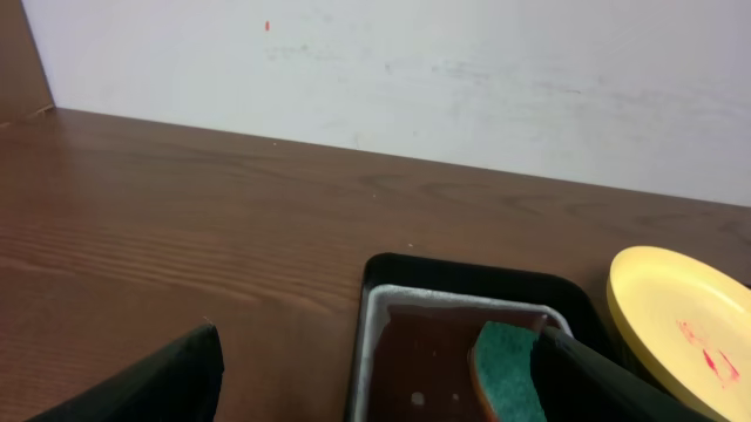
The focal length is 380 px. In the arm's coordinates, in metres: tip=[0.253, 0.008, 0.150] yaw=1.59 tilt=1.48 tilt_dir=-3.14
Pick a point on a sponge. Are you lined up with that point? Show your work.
Sponge: at (506, 369)
Going straight down, the gripper lands: below the image
Gap right in the image ≈ 0.111 m
Gap up in the image ≈ 0.107 m
Image right, in the arm's axes = (cos(yaw), sin(yaw)) = (cos(1.59), sin(1.59)) = (-0.019, 1.000)
Image up, in the arm's axes = (-sin(yaw), cos(yaw)) = (-1.000, -0.019)
Move = gap right × image right + gap up × image up = 0.111 × (-0.019, 1.000) + 0.107 × (-1.000, -0.019) = (-0.109, 0.109) m
New position = tip + move = (0.253, 0.008) + (-0.109, 0.109) = (0.144, 0.117) m
Length of the move = √((-0.109)² + 0.109²) = 0.154 m
Lined up (within 0.02 m)? 0.154 ≥ 0.02, so no
